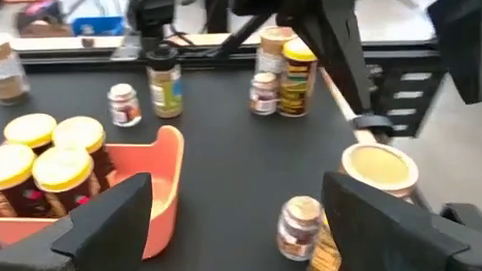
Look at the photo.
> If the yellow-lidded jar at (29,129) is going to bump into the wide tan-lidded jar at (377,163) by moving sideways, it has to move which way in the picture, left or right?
Right.
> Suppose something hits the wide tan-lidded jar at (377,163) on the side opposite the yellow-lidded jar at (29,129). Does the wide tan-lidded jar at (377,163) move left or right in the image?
Left.
